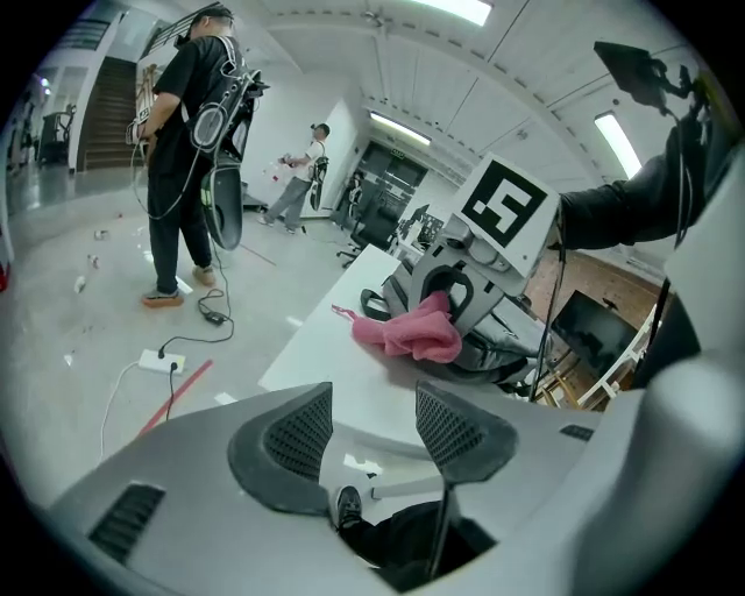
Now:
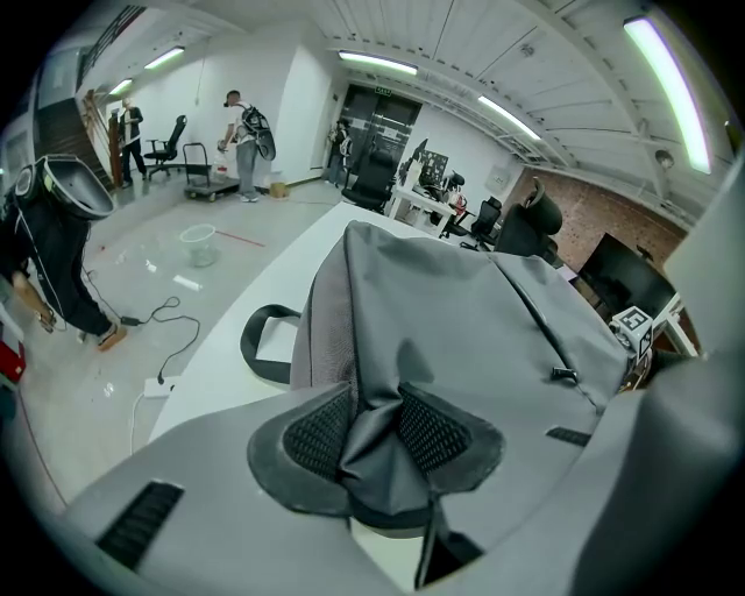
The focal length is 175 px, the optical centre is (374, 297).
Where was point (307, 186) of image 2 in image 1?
[316, 223]
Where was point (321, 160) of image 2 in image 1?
[333, 202]
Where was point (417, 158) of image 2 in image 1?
[419, 219]
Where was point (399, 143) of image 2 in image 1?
[402, 201]
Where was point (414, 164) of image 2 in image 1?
[416, 224]
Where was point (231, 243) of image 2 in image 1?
[246, 255]
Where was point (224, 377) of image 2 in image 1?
[354, 311]
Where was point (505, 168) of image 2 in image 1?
hidden
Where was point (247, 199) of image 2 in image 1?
[264, 221]
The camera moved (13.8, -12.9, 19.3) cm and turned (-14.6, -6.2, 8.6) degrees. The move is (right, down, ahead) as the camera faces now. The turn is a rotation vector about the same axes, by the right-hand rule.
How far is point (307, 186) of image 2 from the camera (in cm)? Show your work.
Same point in image 1: (316, 223)
Lens distortion: too large to triangulate
Estimated depth ~ 322.6 cm
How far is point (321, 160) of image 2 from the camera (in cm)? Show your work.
Same point in image 1: (333, 202)
Lens distortion: too large to triangulate
Estimated depth ~ 366.6 cm
